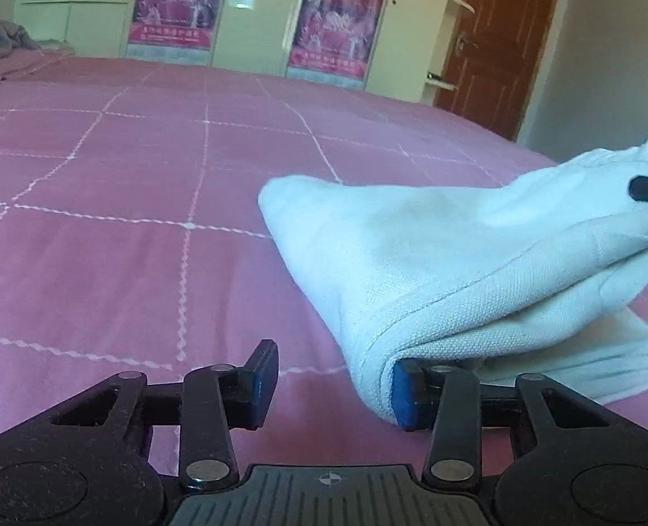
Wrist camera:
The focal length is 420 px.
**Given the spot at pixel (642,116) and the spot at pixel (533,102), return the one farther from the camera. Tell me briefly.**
Looks like the spot at pixel (533,102).

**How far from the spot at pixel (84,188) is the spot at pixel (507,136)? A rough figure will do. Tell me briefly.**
It comes to 11 feet.

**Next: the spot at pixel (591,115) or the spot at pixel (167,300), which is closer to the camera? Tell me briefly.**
The spot at pixel (167,300), by the look of it.

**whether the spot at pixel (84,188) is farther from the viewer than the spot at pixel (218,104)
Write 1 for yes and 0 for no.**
0

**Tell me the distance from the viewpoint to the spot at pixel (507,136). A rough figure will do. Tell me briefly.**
It's 10 feet away.

